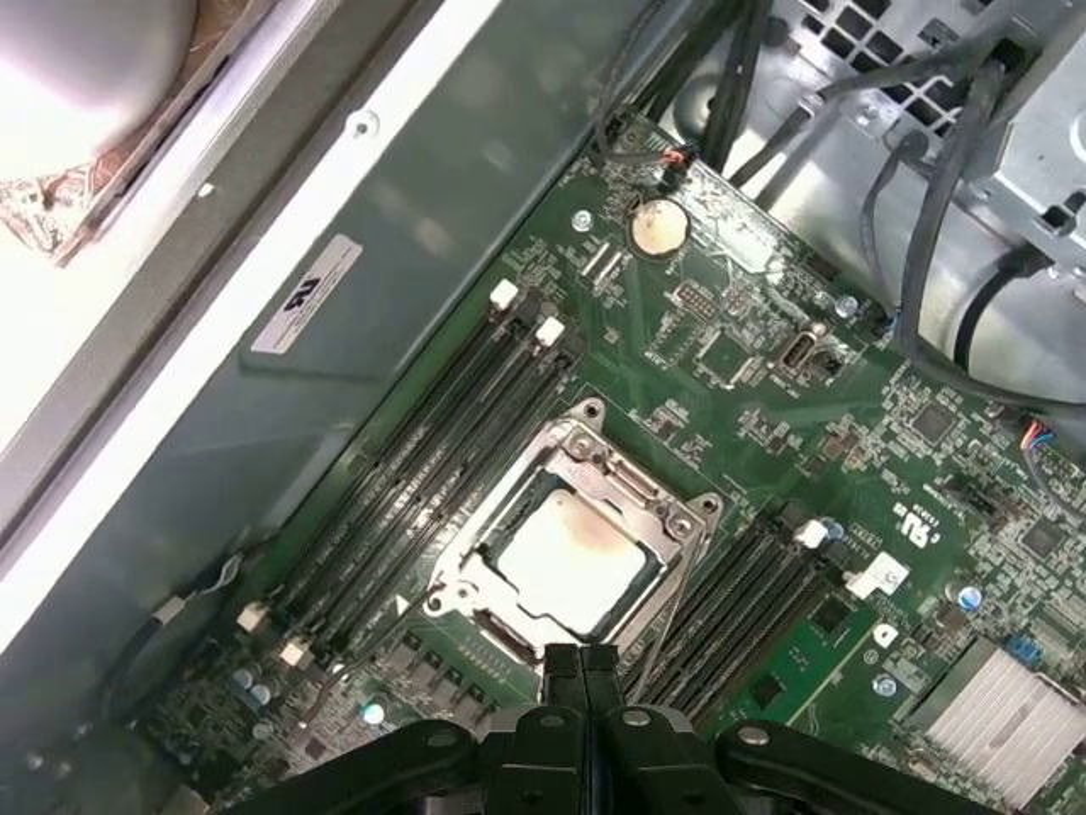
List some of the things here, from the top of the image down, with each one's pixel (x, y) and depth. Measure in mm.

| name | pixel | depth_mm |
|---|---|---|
| black cable | [706, 33] | 256 |
| black cable | [959, 60] | 205 |
| black cable | [986, 85] | 174 |
| black cable | [730, 99] | 252 |
| black cable | [604, 109] | 216 |
| black cable | [912, 148] | 253 |
| white round object | [659, 228] | 240 |
| black cable | [1022, 262] | 245 |
| green motherboard | [657, 423] | 248 |
| black ram slot | [508, 428] | 248 |
| black ram slot | [416, 440] | 251 |
| black cable | [1032, 457] | 226 |
| black ram slot | [392, 517] | 252 |
| metal cpu socket | [576, 542] | 242 |
| black cable | [219, 574] | 232 |
| white round object | [374, 713] | 249 |
| silver heatsink | [1002, 722] | 236 |

